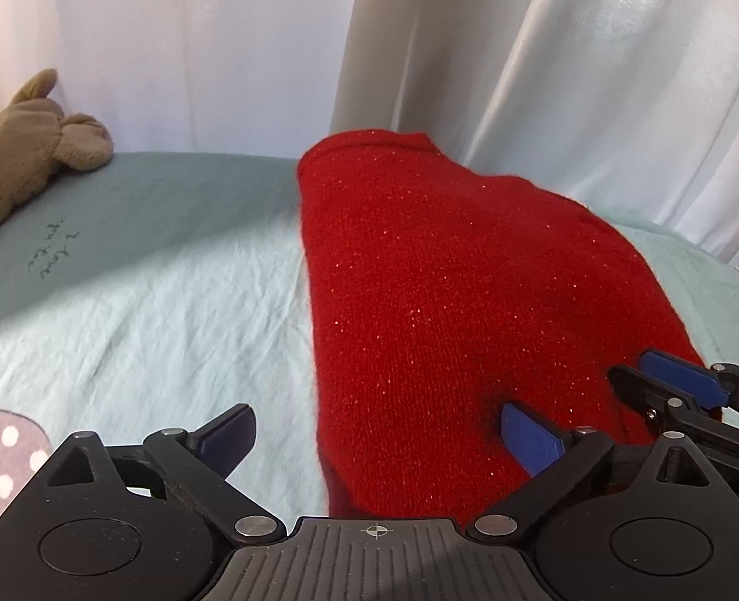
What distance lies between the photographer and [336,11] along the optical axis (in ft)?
1.072

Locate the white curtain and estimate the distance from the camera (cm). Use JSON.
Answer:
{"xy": [564, 60], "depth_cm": 34.3}

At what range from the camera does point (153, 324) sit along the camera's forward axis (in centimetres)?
25.9

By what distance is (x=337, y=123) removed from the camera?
0.422 m

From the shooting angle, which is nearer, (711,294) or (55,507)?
(55,507)

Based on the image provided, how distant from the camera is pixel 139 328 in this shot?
254 mm

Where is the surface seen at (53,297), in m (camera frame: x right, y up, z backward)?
(-0.260, 0.004, -0.262)

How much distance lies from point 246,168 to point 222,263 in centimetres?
15.1

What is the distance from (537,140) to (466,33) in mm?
154

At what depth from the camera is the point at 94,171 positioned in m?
0.390

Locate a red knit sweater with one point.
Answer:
[460, 298]

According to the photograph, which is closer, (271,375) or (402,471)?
(402,471)

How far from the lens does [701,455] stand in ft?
0.222

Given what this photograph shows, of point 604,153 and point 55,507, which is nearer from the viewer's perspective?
point 55,507

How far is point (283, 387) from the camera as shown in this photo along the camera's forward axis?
0.240m

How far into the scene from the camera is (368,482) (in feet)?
0.453

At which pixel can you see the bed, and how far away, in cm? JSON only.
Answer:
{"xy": [146, 288], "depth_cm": 28.0}

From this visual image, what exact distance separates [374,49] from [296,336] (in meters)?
0.291

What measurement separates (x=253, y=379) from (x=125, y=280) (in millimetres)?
145

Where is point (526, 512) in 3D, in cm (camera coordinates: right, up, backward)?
(2.8, -3.8, -6.2)
